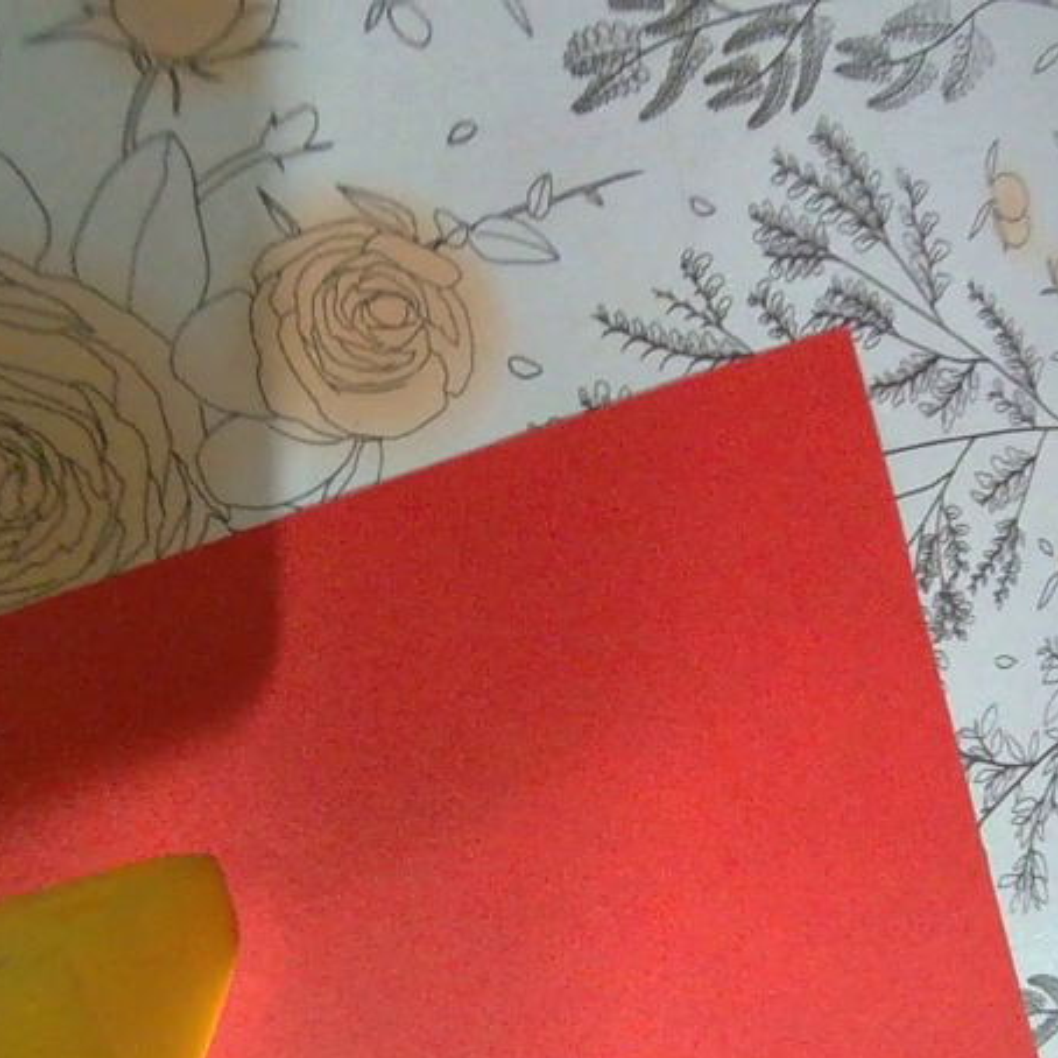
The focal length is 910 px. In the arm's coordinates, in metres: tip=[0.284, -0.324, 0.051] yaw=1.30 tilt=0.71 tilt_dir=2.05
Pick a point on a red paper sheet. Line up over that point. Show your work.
Red paper sheet: pixel (551, 735)
Going straight down, the gripper lands at: (547, 818)
Gap right in the image ~ 0.001 m
Gap up in the image ~ 0.011 m
Image right, in the arm's axes = (cos(yaw), sin(yaw)) = (cos(1.30), sin(1.30)) = (0.267, 0.964)
Image up, in the arm's axes = (-sin(yaw), cos(yaw)) = (-0.964, 0.267)
Move = gap right * image right + gap up * image up = 0.001 * (0.267, 0.964) + 0.011 * (-0.964, 0.267) = (-0.010, 0.004) m
Goal = tip + move = (0.284, -0.324) + (-0.010, 0.004) = (0.274, -0.320) m
Length of the move = sqrt((-0.010)**2 + 0.004**2) = 0.011 m
Lined up already (within 0.02 m)? 0.011 < 0.02, so yes
